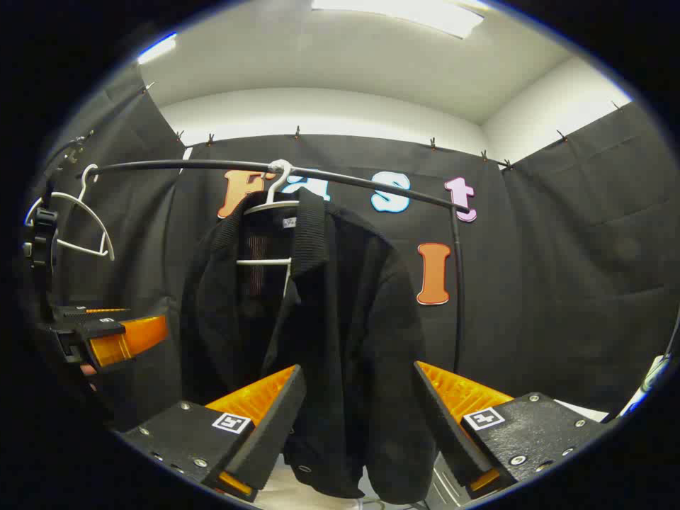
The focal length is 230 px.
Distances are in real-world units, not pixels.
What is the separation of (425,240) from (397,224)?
0.515 ft

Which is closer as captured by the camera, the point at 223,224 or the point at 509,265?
the point at 223,224

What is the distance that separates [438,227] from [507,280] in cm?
50.1

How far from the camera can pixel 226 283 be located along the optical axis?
0.921ft

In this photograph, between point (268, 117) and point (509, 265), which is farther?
point (268, 117)

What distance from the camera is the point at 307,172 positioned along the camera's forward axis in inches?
14.74

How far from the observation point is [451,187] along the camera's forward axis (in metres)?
1.077

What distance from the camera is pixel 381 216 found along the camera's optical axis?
1.028 m

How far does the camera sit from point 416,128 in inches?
68.12

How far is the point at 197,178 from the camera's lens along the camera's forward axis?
101.0 cm

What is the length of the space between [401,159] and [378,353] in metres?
1.213

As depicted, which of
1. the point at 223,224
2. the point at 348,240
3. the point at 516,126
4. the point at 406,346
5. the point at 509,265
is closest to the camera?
the point at 406,346

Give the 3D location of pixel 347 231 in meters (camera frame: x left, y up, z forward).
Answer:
(-0.009, 0.032, 0.265)

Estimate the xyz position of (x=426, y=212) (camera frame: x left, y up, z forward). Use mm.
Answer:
(-423, 237, 1035)

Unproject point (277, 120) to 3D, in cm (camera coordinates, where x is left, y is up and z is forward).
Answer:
(51.7, 121.6, 145.5)

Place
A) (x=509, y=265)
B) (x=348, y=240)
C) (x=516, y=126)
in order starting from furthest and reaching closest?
1. (x=516, y=126)
2. (x=509, y=265)
3. (x=348, y=240)

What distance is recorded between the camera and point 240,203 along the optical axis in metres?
0.325

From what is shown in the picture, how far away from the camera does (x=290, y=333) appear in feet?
0.747

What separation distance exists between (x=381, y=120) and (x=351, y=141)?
2.966 feet

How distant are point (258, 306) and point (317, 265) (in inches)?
5.77

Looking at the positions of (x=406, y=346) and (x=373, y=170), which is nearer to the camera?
(x=406, y=346)

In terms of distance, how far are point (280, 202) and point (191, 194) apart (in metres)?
1.006

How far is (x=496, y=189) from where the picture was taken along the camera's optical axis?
108.3 cm
